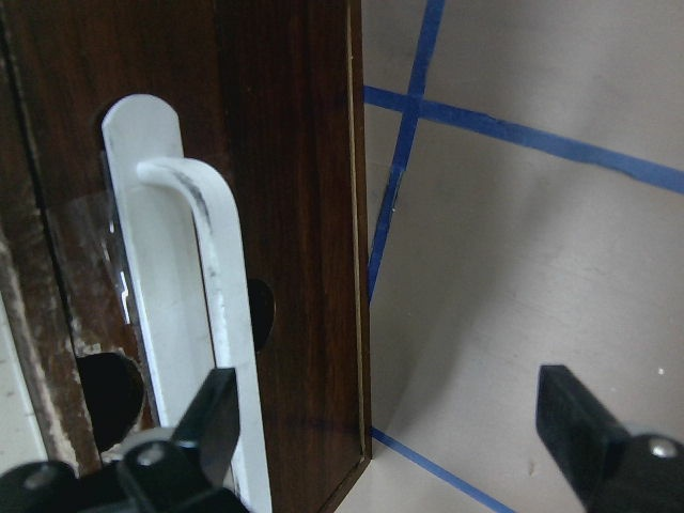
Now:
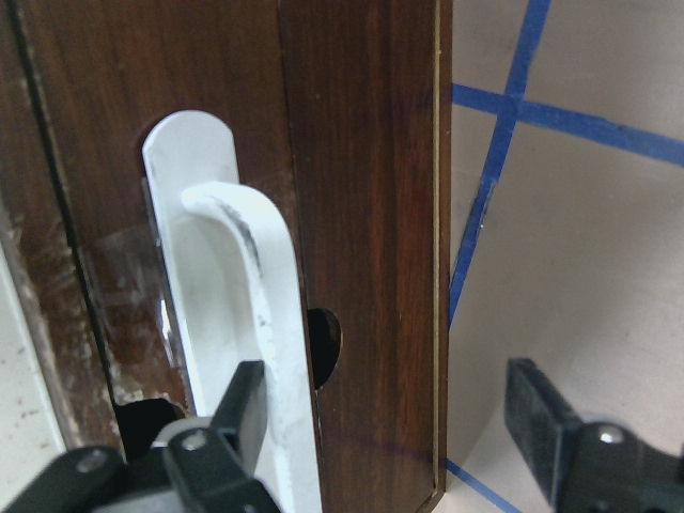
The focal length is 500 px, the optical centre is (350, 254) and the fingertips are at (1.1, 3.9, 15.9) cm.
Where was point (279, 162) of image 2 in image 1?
[217, 145]
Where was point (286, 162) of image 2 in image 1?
[224, 146]
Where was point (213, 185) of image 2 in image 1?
[163, 159]
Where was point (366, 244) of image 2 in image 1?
[294, 223]
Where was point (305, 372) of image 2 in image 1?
[248, 321]
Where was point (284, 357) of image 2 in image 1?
[231, 305]
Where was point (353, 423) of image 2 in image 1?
[287, 388]
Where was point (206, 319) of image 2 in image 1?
[157, 280]
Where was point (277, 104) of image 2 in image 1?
[215, 94]
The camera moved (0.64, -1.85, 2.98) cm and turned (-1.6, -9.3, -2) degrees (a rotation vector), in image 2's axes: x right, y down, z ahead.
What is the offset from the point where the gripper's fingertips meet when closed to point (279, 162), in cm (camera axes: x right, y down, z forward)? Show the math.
Match in image 1: (217, 145)
Lens distortion: small
With the camera's turn undone = (217, 145) rotated by (1.6, 9.3, 2) degrees = (304, 130)
Parallax in y = 130 − 162 = -32 px
Pixels from centre = 130 − 254 = -124 px
Depth = (focal length × move down − pixels from centre × move ahead) ÷ parallax = (500 × (-1.85) − (-124) × 2.98) ÷ (-32) = (-925 − (-369.52)) ÷ (-32) = -555.48 ÷ (-32) = 17.4 cm
Right of the camera = (x − centre x) × depth ÷ focal length = (279 − 350) × 17.4 ÷ 500 = -2.5 cm
Down from the camera = (y − centre y) × depth ÷ focal length = (162 − 254) × 17.4 ÷ 500 = -3.2 cm
From the fingertips = (right, down, depth) − fingertips = (-2.5, -3.2, 17.4) − (1.1, 3.9, 15.9) = (-3.6, -7.1, 1.5) cm
If I closed now, would that point be between the fingertips? no
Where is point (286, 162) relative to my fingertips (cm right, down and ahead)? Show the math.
Match in image 1: (224, 146)
Lens distortion: small
With the camera's turn undone = (224, 146) rotated by (1.6, 9.3, 2) degrees = (311, 131)
Parallax in y = 131 − 162 = -31 px
Pixels from centre = 131 − 254 = -123 px
Depth = (focal length × move down − pixels from centre × move ahead) ÷ parallax = (500 × (-1.85) − (-123) × 2.98) ÷ (-31) = (-925 − (-366.54)) ÷ (-31) = -558.46 ÷ (-31) = 18.0 cm
Right of the camera = (x − centre x) × depth ÷ focal length = (286 − 350) × 18.0 ÷ 500 = -2.3 cm
Down from the camera = (y − centre y) × depth ÷ focal length = (162 − 254) × 18.0 ÷ 500 = -3.3 cm
From the fingertips = (right, down, depth) − fingertips = (-2.3, -3.3, 18.0) − (1.1, 3.9, 15.9) = (-3.4, -7.2, 2.1) cm
If I closed now, would that point be between the fingertips? no
